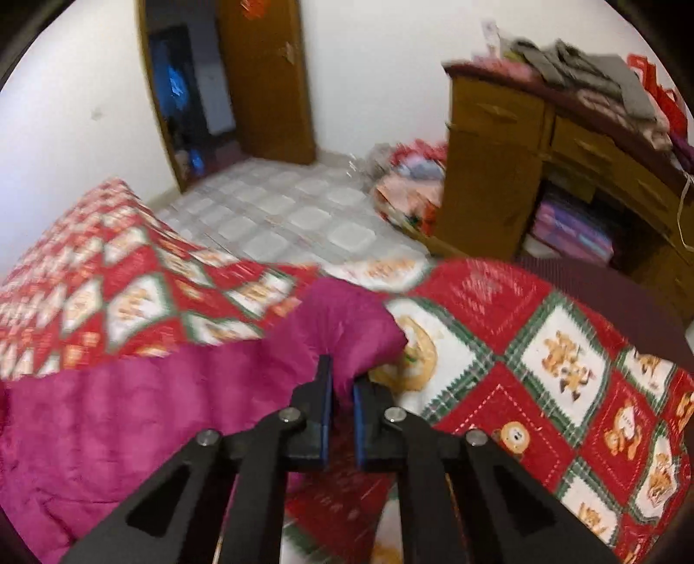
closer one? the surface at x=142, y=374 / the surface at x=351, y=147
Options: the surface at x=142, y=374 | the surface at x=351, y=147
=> the surface at x=142, y=374
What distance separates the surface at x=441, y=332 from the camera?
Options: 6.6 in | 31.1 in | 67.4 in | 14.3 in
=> 6.6 in
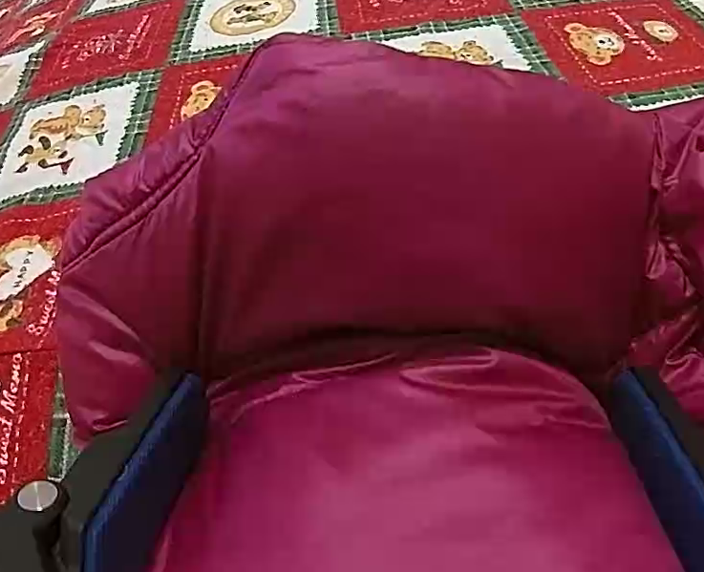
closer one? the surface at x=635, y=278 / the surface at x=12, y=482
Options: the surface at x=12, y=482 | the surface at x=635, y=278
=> the surface at x=635, y=278
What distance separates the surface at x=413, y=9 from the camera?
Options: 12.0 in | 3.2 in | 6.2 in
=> 12.0 in
